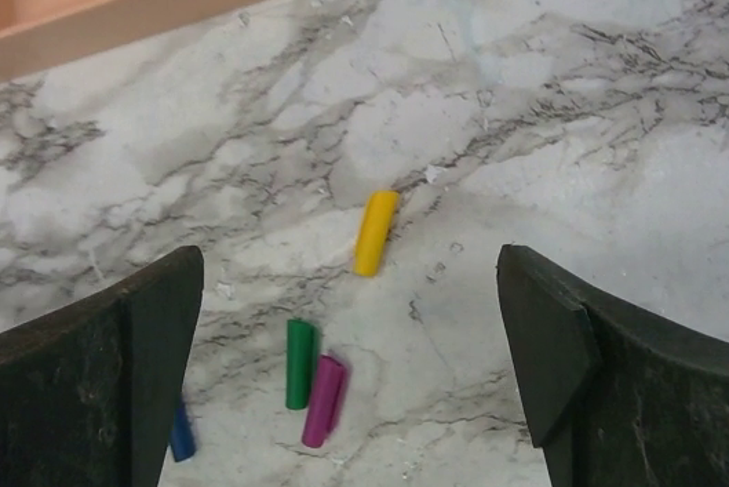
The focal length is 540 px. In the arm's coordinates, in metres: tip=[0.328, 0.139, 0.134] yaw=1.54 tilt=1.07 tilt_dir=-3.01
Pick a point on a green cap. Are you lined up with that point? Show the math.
Green cap: at (299, 331)
Where the gripper would land if lowered vertically: (425, 265)
Error right in the image ≈ -0.059 m
Error up in the image ≈ -0.030 m
Image right, in the arm's axes = (cos(yaw), sin(yaw)) = (cos(1.54), sin(1.54)) = (0.031, 1.000)
Image up, in the arm's axes = (-sin(yaw), cos(yaw)) = (-1.000, 0.031)
Move = error right × image right + error up × image up = -0.059 × (0.031, 1.000) + (-0.030) × (-1.000, 0.031) = (0.028, -0.060) m
Goal = tip + move = (0.328, 0.139) + (0.028, -0.060) = (0.356, 0.079) m
Length of the move = √(0.028² + (-0.060)²) = 0.066 m
Lined up (within 0.02 m)? 0.066 ≥ 0.02, so no
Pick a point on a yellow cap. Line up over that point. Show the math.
Yellow cap: at (382, 202)
Where the gripper would land if lowered vertically: (425, 265)
Error right in the image ≈ -0.018 m
Error up in the image ≈ 0.029 m
Image right, in the arm's axes = (cos(yaw), sin(yaw)) = (cos(1.54), sin(1.54)) = (0.031, 1.000)
Image up, in the arm's axes = (-sin(yaw), cos(yaw)) = (-1.000, 0.031)
Move = error right × image right + error up × image up = -0.018 × (0.031, 1.000) + 0.029 × (-1.000, 0.031) = (-0.030, -0.017) m
Goal = tip + move = (0.328, 0.139) + (-0.030, -0.017) = (0.298, 0.122) m
Length of the move = √((-0.030)² + (-0.017)²) = 0.034 m
Lined up to begin with (within 0.02 m)? 0.034 ≥ 0.02, so no
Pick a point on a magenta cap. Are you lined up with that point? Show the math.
Magenta cap: at (324, 404)
Where the gripper would land if lowered vertically: (425, 265)
Error right in the image ≈ -0.048 m
Error up in the image ≈ -0.064 m
Image right, in the arm's axes = (cos(yaw), sin(yaw)) = (cos(1.54), sin(1.54)) = (0.031, 1.000)
Image up, in the arm's axes = (-sin(yaw), cos(yaw)) = (-1.000, 0.031)
Move = error right × image right + error up × image up = -0.048 × (0.031, 1.000) + (-0.064) × (-1.000, 0.031) = (0.063, -0.050) m
Goal = tip + move = (0.328, 0.139) + (0.063, -0.050) = (0.391, 0.089) m
Length of the move = √(0.063² + (-0.050)²) = 0.080 m
Lined up (within 0.02 m)? 0.080 ≥ 0.02, so no
